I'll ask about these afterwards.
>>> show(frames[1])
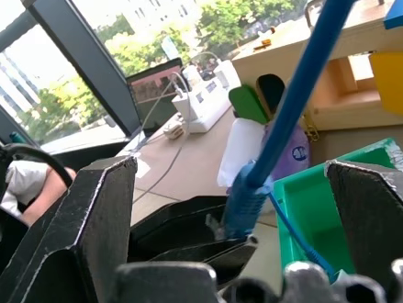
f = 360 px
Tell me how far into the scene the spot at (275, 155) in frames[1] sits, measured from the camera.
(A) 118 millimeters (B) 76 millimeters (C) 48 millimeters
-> B
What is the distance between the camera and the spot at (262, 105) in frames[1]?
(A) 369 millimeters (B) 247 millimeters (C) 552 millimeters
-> C
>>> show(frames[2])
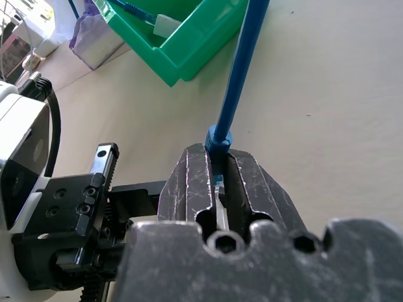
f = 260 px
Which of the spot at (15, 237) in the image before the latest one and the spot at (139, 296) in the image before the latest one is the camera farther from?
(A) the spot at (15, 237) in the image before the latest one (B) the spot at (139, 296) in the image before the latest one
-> A
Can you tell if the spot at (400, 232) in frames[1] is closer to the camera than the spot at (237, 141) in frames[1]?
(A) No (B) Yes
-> B
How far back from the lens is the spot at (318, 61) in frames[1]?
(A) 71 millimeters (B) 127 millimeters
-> A
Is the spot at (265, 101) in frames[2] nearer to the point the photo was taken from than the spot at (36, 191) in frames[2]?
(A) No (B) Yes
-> A
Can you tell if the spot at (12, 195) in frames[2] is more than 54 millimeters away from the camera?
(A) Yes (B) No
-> A
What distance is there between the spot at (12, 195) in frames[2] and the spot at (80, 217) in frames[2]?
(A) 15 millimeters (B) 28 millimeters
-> B
